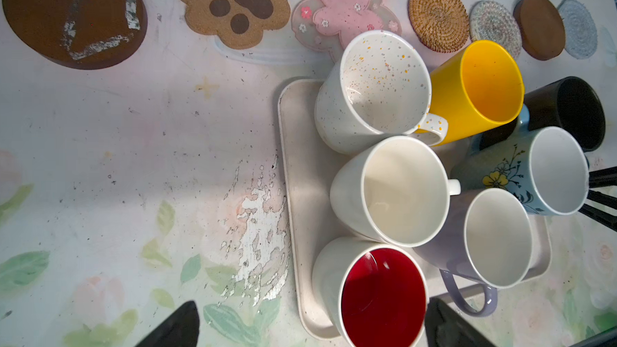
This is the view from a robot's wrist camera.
Comparing the speckled cream mug with the pink flower-shaped coaster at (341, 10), the fingertips are nearer to the speckled cream mug.
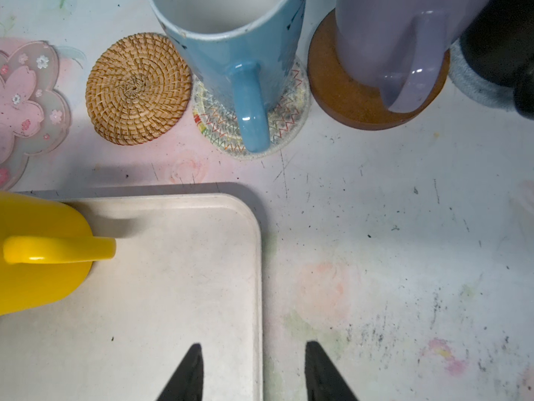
Comparing the pink flower coaster at (8, 123) with the brown disc at (347, 99), the fingertips are nearer to the brown disc.
